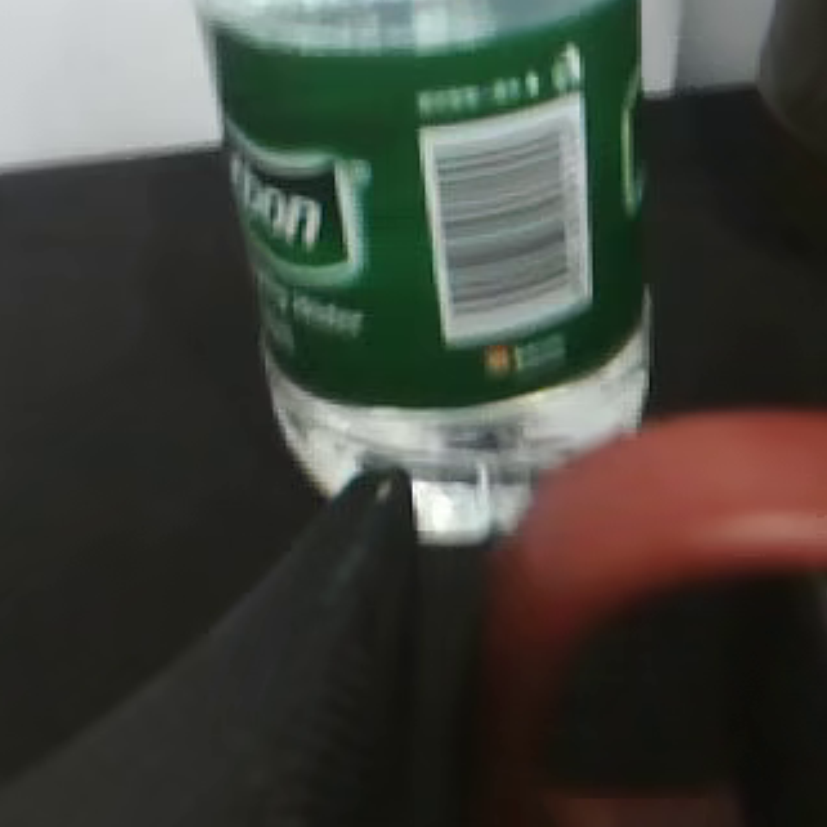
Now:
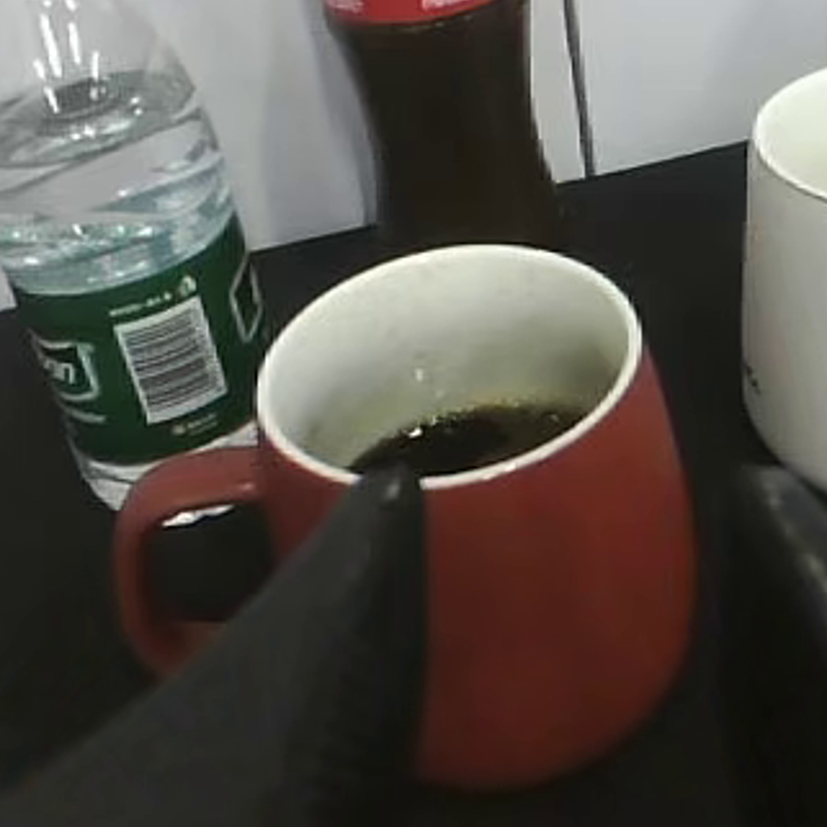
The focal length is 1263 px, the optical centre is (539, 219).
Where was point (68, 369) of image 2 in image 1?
[306, 213]
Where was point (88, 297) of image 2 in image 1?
[379, 65]
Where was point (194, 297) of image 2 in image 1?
[574, 95]
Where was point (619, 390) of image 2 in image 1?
out of view
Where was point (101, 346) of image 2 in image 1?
[385, 171]
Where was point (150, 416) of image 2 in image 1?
[450, 325]
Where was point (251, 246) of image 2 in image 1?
hidden
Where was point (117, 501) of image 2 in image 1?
[345, 480]
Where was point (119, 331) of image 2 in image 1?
[428, 141]
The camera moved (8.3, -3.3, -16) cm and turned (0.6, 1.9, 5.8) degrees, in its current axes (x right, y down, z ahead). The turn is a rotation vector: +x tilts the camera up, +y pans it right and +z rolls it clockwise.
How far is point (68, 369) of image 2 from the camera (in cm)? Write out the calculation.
In image 1: (306, 213)
Lens distortion: small
Corrected for the turn = (306, 213) rotated by (-0.6, -1.9, -5.8) degrees = (264, 252)
Shift in x = 264 - 68 = 196 px
Pixels from centre = 264 - 539 = -275 px
Depth = (focal length * move right - pixels from centre * move ahead) / shift = (1263 * 8.3 - (-275) * (-16)) / 196 = (10482.9 - 4400) / 196 = 6082.9 / 196 = 31.0 cm
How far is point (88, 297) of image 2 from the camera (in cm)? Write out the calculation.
In image 1: (379, 65)
Lens distortion: small
Corrected for the turn = (379, 65) rotated by (-0.6, -1.9, -5.8) degrees = (322, 97)
Shift in x = 322 - 88 = 234 px
Pixels from centre = 322 - 539 = -217 px
Depth = (focal length * move right - pixels from centre * move ahead) / shift = (1263 * 8.3 - (-217) * (-16)) / 234 = (10482.9 - 3472) / 234 = 7010.9 / 234 = 30.0 cm
